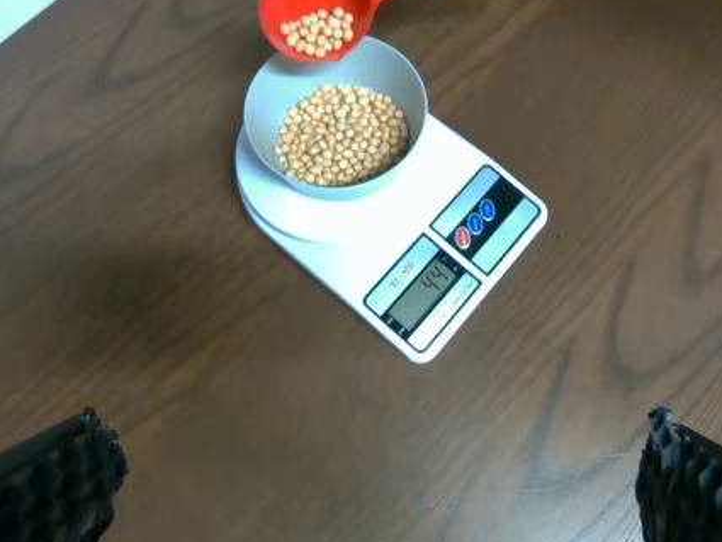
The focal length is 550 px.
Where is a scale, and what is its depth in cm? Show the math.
Position in the image: (364, 250)
Opposite edges: (313, 275), (440, 123)
Apparent size = sqrt((440 - 313)^2 + (275 - 123)^2) = 198 px
Physical size ≈ 15.4 cm
Depth = focal length * physical size / apparent size = 550 * 15.4 / 198 = 42.8 cm
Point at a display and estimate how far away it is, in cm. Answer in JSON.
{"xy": [427, 284], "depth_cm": 39.1}
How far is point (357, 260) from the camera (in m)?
0.393
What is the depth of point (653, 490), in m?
0.093
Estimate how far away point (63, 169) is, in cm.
44.8
